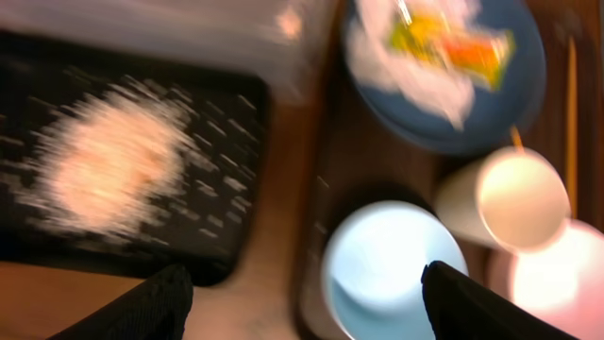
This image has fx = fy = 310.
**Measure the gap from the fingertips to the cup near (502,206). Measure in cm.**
roughly 25.2cm

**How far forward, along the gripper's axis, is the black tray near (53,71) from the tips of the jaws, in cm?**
Close to 23.5cm.

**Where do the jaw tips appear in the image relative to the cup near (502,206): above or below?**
In the image, the jaw tips are below the cup near (502,206).

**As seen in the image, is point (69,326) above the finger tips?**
No.

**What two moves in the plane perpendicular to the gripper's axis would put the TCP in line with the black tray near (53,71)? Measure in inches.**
It's 9.6in left and 1.1in up.

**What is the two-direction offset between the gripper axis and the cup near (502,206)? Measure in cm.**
It's 17.8cm right and 7.7cm down.

